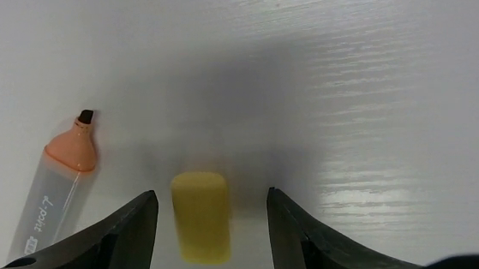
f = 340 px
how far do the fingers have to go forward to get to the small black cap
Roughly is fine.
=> 1 inch
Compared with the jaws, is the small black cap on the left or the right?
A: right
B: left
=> B
